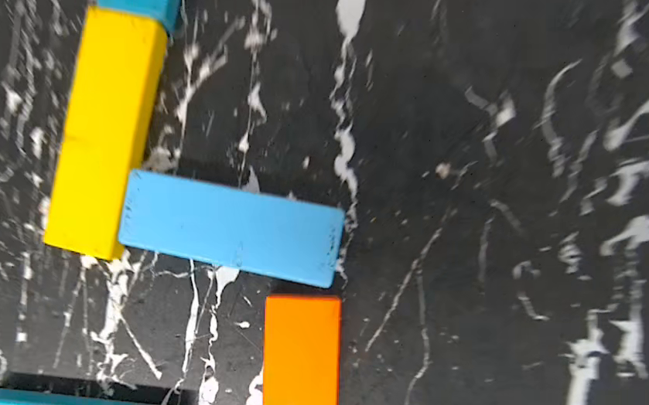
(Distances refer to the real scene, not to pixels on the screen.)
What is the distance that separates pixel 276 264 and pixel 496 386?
97 millimetres

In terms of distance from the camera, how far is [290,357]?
194mm

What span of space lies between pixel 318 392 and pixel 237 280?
0.175ft

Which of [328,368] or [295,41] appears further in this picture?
[295,41]

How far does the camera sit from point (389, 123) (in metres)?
0.215

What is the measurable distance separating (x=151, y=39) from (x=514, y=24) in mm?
139

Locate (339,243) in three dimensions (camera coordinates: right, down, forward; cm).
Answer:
(0.5, 1.7, 21.2)

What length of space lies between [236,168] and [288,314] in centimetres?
6.1

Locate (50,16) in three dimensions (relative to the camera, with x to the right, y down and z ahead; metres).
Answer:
(-0.118, -0.074, 0.218)

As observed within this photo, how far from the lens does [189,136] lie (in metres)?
0.215

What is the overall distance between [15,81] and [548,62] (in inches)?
8.53

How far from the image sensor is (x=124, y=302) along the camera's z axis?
0.693ft

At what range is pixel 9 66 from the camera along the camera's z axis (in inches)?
8.55

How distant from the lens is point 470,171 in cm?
21.3

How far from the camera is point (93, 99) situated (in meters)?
0.201

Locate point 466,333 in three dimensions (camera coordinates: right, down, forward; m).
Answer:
(0.054, 0.049, 0.209)

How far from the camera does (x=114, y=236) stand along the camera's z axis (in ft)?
0.654

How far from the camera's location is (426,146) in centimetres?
21.4

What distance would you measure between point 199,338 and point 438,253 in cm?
10.2
